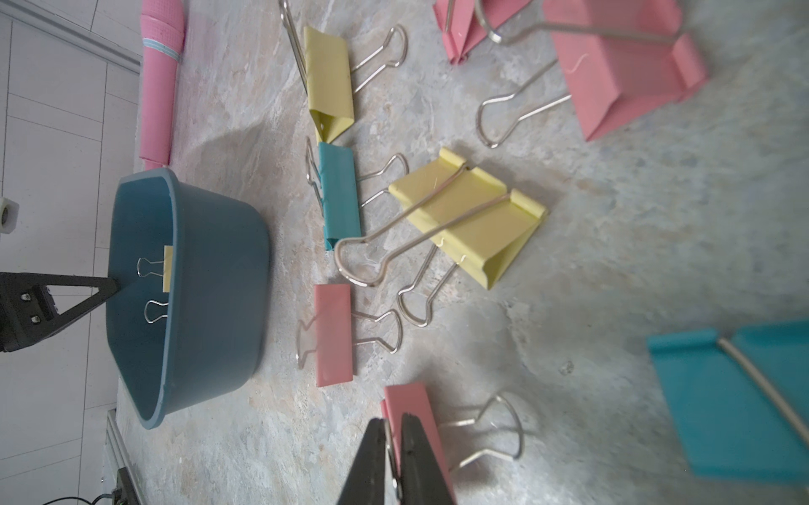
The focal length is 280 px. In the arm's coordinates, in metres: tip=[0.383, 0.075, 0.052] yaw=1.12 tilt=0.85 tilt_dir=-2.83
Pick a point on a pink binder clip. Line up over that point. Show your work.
Pink binder clip: pixel (333, 316)
Where the gripper would land: (447, 399)
Gap right in the image: about -0.062 m
Gap up in the image: about 0.031 m
Image right, in the arm's axes = (cos(yaw), sin(yaw)) = (cos(1.12), sin(1.12)) = (0.436, 0.900)
Image up, in the arm's axes = (-sin(yaw), cos(yaw)) = (-0.900, 0.436)
Move = gap right * image right + gap up * image up = -0.062 * (0.436, 0.900) + 0.031 * (-0.900, 0.436) = (-0.055, -0.042) m
New position = tip + move = (0.383, 0.075) + (-0.055, -0.042) = (0.328, 0.033) m
Length of the move = sqrt((-0.055)^2 + (-0.042)^2) = 0.069 m
Lined up already (within 0.02 m)? 0.069 >= 0.02, so no
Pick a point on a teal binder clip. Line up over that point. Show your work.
Teal binder clip: pixel (335, 176)
Where the gripper would land: (447, 399)
Gap right in the image: about -0.056 m
Gap up in the image: about 0.103 m
Image right, in the arm's axes = (cos(yaw), sin(yaw)) = (cos(1.12), sin(1.12)) = (0.436, 0.900)
Image up, in the arm's axes = (-sin(yaw), cos(yaw)) = (-0.900, 0.436)
Move = gap right * image right + gap up * image up = -0.056 * (0.436, 0.900) + 0.103 * (-0.900, 0.436) = (-0.117, -0.005) m
New position = tip + move = (0.383, 0.075) + (-0.117, -0.005) = (0.266, 0.070) m
Length of the move = sqrt((-0.117)^2 + (-0.005)^2) = 0.117 m
Lined up already (within 0.02 m)? 0.117 >= 0.02, so no
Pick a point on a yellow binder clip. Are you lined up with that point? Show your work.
Yellow binder clip: pixel (324, 69)
Where the gripper would land: (447, 399)
Gap right in the image: about -0.060 m
Gap up in the image: about 0.160 m
Image right, in the arm's axes = (cos(yaw), sin(yaw)) = (cos(1.12), sin(1.12)) = (0.436, 0.900)
Image up, in the arm's axes = (-sin(yaw), cos(yaw)) = (-0.900, 0.436)
Move = gap right * image right + gap up * image up = -0.060 * (0.436, 0.900) + 0.160 * (-0.900, 0.436) = (-0.170, 0.016) m
New position = tip + move = (0.383, 0.075) + (-0.170, 0.016) = (0.213, 0.091) m
Length of the move = sqrt((-0.170)^2 + 0.016^2) = 0.171 m
Lined up (within 0.02 m)? 0.171 >= 0.02, so no
